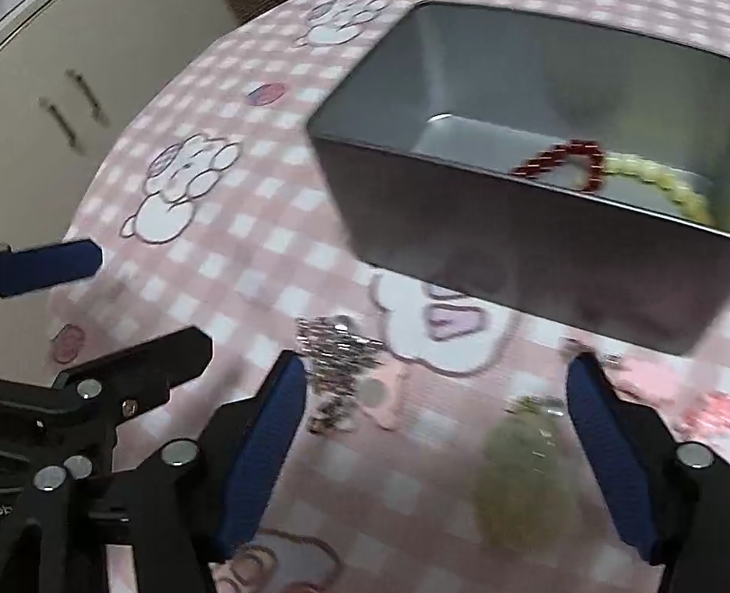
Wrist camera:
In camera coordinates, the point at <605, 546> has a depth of 4.8 in.
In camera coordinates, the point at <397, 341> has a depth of 6.9 in.
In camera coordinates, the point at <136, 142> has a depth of 11.4 in.
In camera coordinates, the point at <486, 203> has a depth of 5.1 in.
